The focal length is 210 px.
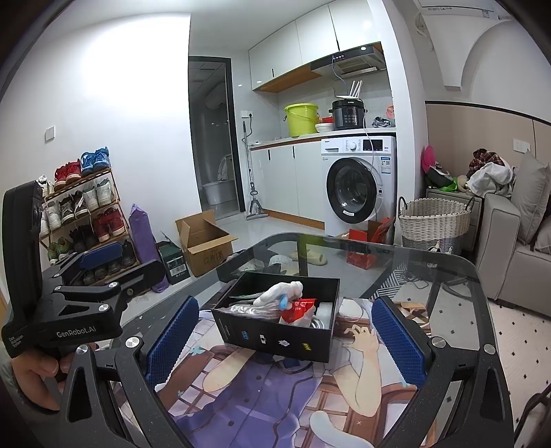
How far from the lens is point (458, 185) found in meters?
1.099

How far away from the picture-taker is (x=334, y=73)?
151.3 centimetres

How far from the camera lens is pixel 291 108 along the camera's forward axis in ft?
5.632

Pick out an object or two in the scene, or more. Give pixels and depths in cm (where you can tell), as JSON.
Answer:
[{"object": "black open box", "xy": [276, 336], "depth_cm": 26.7}, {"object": "white plush toy", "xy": [281, 293], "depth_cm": 27.5}, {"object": "shoe rack", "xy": [83, 213]}, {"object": "printed mat", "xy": [269, 389], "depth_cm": 22.8}, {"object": "red packet", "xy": [298, 308], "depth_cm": 28.1}]

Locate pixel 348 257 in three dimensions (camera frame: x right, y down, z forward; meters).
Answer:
(0.201, 0.060, 0.652)

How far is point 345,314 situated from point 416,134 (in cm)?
133.0

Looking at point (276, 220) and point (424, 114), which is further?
point (276, 220)

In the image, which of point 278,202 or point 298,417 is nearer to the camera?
point 298,417

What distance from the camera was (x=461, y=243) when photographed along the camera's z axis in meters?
0.937

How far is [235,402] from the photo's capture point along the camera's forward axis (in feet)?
0.682

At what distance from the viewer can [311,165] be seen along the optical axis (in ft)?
5.959

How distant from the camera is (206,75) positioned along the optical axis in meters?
1.873

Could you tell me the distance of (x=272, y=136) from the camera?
8.456 ft

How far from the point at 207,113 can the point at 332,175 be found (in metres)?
1.744

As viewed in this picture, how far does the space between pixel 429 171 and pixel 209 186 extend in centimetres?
229.6

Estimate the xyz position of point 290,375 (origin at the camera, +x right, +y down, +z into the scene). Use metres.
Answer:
(0.007, 0.189, 0.248)

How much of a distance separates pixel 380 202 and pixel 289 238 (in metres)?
0.876

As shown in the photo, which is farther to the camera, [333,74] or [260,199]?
[260,199]
